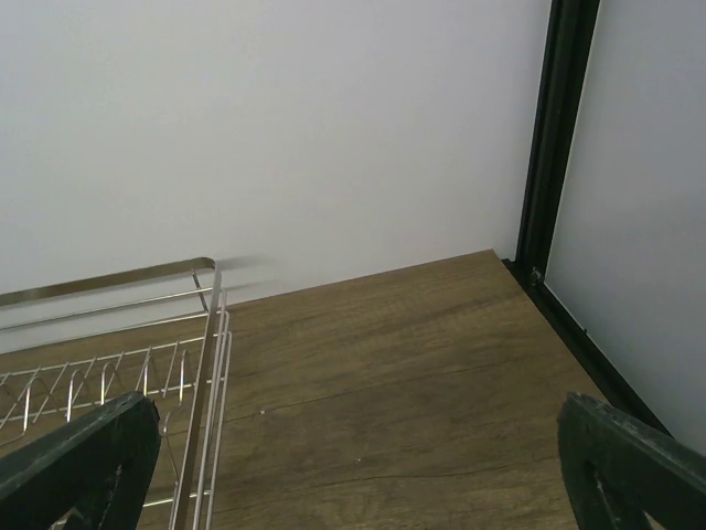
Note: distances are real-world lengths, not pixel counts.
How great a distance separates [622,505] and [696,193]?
0.33 meters

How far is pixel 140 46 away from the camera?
1.173 feet

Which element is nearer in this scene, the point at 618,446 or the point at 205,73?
the point at 618,446

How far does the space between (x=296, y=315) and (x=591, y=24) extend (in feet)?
1.35

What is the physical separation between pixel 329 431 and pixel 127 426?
1.042ft

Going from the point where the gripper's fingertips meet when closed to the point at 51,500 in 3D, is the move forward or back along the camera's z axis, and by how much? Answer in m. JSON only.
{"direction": "back", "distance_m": 0.032}

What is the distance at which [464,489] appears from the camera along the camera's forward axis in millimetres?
325

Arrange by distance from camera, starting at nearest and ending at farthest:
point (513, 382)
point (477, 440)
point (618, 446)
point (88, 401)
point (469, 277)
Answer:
point (618, 446)
point (477, 440)
point (513, 382)
point (88, 401)
point (469, 277)

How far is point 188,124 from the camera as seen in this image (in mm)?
401

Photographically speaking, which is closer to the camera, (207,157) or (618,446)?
(618,446)

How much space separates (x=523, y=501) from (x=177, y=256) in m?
0.41

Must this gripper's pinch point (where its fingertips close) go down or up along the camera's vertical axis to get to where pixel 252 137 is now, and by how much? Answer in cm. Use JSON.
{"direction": "up", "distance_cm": 15.9}

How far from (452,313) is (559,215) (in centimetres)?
17.4

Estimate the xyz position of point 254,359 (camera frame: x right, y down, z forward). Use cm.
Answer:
(-10.3, 10.0, 45.7)

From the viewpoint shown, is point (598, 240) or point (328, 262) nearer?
point (598, 240)

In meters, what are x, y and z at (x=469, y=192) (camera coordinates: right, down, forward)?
(0.138, -0.084, 0.500)

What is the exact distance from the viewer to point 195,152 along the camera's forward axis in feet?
1.37

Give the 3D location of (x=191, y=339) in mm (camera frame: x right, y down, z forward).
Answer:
(-168, 79, 453)

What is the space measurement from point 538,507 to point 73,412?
0.43 meters

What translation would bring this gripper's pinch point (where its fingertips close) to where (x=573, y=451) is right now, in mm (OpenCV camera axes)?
(44, 4, -7)

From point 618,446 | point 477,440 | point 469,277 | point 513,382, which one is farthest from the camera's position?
point 469,277

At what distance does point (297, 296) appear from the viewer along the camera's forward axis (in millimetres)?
530

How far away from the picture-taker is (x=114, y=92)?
0.37 meters

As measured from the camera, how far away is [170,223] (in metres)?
0.46

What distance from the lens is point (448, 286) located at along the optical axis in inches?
20.04

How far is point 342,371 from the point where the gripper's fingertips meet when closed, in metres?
0.34

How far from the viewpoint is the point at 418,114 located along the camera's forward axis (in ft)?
1.43
